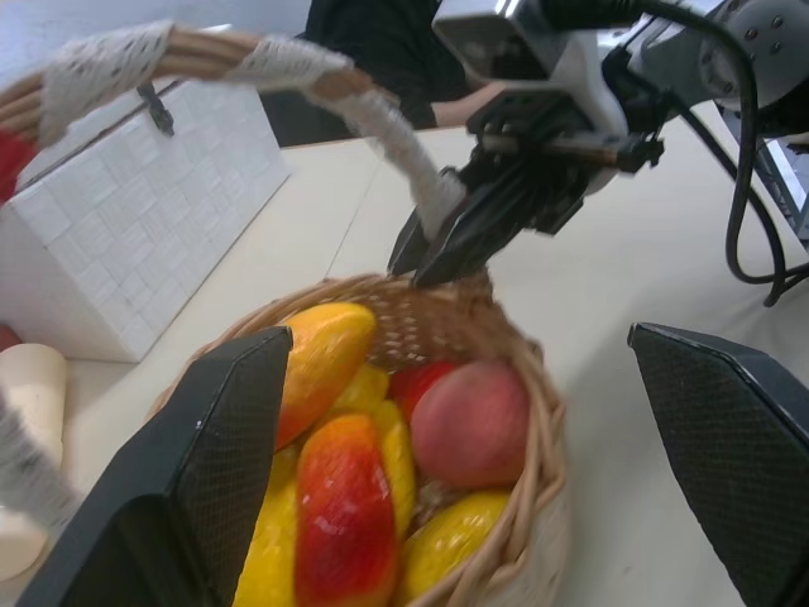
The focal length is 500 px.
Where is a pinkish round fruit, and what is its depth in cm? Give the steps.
Pixel: (469, 424)
Endpoints: (470, 363), (470, 488)
Apparent size = 488 - 363 = 125 px
True size ≈ 6.0 cm
Depth = focal length × true size / apparent size = 500 × 6.0 / 125 = 24.0 cm
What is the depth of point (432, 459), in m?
0.232
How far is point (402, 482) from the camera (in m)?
0.241
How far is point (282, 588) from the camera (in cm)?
21.0
